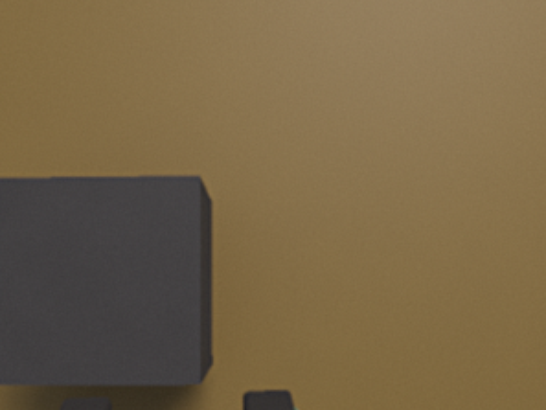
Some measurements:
1. Find the real distance, not the image one, between point 317,375 and the block located at 102,280.
7.2 centimetres
2. What depth would a depth sensor at the camera report for the block located at 102,280?
16.0 centimetres
3. Which is closer: point 502,133, point 147,322?
Point 147,322
4. So how far away from us is point 420,331 in this picture?
20.5 centimetres
